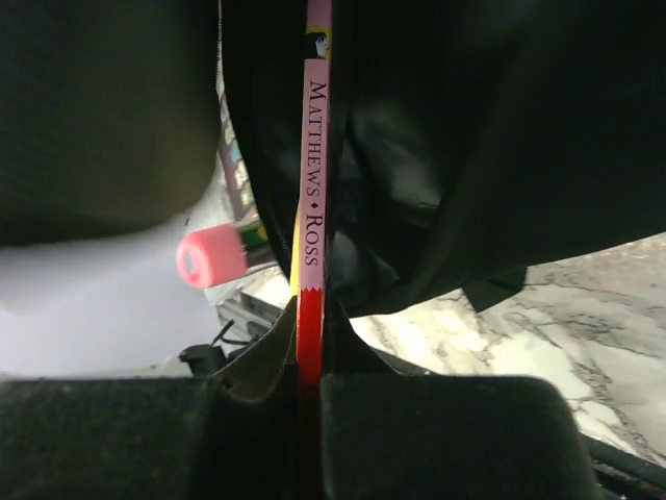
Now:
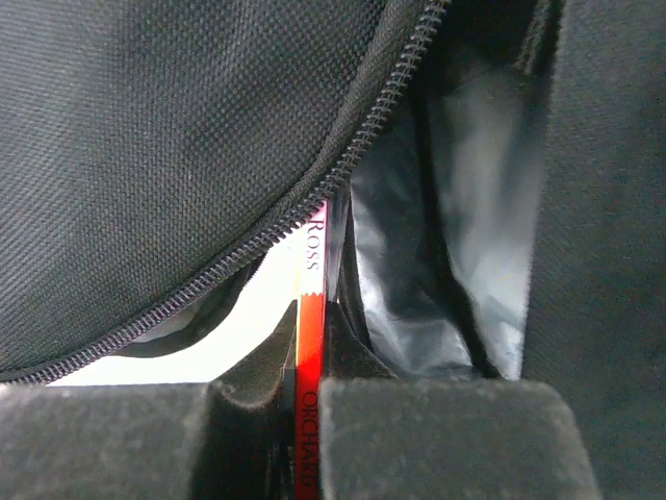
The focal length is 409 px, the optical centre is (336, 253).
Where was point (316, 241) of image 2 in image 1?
moved
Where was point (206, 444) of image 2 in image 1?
on the gripper
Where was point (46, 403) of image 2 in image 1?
on the gripper
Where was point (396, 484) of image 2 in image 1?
on the gripper
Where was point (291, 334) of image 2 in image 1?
on the gripper
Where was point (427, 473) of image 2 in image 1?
on the gripper
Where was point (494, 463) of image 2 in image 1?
on the gripper
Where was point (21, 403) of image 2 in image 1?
on the gripper
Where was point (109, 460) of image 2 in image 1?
on the gripper
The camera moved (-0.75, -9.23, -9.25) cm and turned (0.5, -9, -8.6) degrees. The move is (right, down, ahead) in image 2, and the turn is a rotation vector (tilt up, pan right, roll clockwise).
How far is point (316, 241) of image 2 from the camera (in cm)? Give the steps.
In image 1: it moved, so can't triangulate
Estimated depth ≈ 9.7 cm
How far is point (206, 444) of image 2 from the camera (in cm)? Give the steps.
In image 1: it moves with the camera, so can't triangulate
Estimated depth ≈ 3.7 cm
